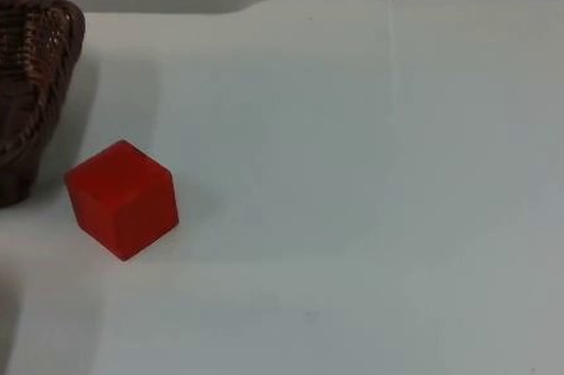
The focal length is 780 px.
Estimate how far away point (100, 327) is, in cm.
48.1
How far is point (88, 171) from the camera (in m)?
0.50
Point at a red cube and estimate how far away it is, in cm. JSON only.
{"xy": [121, 198], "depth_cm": 48.8}
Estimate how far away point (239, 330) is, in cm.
47.9
